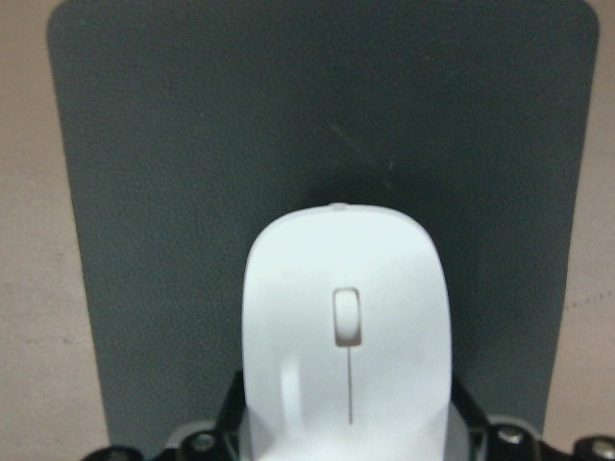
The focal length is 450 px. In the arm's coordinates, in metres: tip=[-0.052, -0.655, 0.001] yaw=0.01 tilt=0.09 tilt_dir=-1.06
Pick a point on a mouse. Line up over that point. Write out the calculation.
Mouse: at (347, 316)
Going straight down, the gripper lands at: (342, 391)
Offset right in the image ~ -0.002 m
Offset up in the image ~ 0.041 m
Image right, in the arm's axes = (cos(yaw), sin(yaw)) = (cos(0.01), sin(0.01)) = (1.000, 0.010)
Image up, in the arm's axes = (-sin(yaw), cos(yaw)) = (-0.010, 1.000)
Move = offset right * image right + offset up * image up = -0.002 * (1.000, 0.010) + 0.041 * (-0.010, 1.000) = (-0.002, 0.041) m
Target = tip + move = (-0.052, -0.655) + (-0.002, 0.041) = (-0.054, -0.614) m
Distance to move = sqrt((-0.002)**2 + 0.041**2) = 0.041 m
Already lined up (within 0.02 m)? 0.041 >= 0.02, so no
